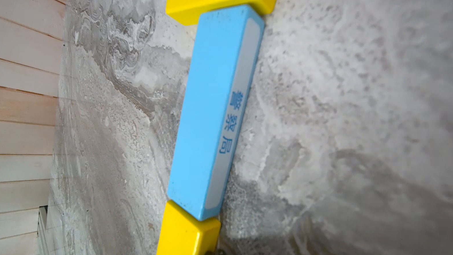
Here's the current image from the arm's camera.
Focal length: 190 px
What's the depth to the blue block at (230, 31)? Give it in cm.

The blue block at (230, 31) sits 7.8 centimetres from the camera.

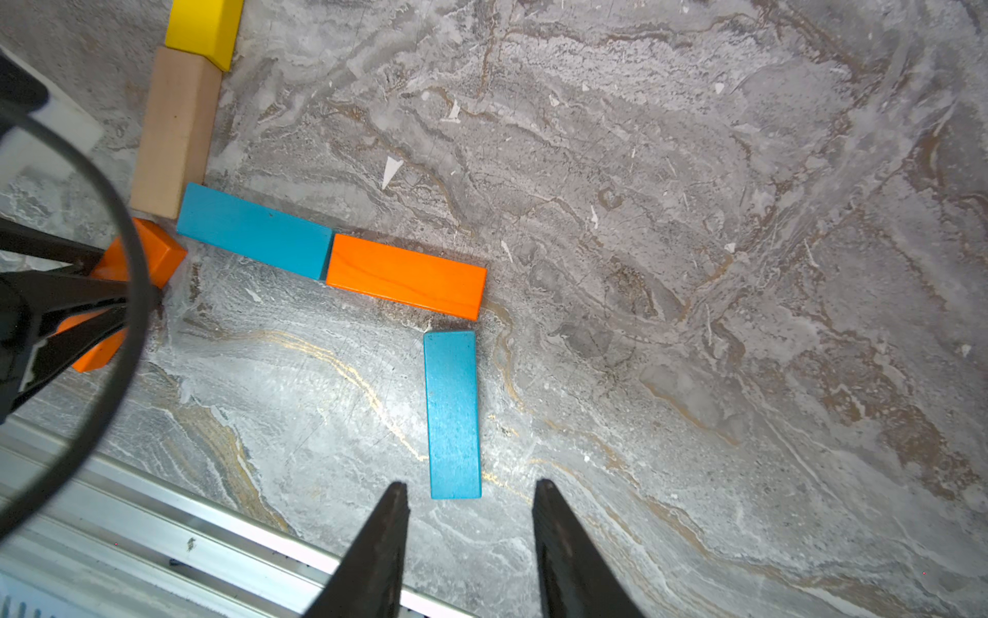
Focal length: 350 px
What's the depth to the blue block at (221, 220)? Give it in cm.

The blue block at (221, 220) sits 20.2 centimetres from the camera.

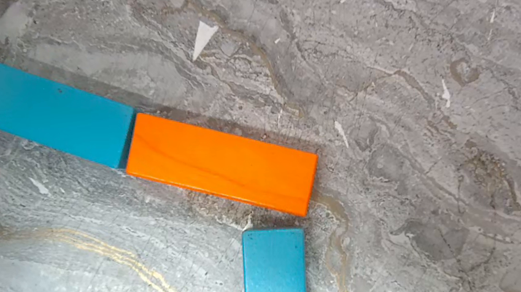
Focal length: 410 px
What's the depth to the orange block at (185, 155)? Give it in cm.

The orange block at (185, 155) sits 20.2 centimetres from the camera.

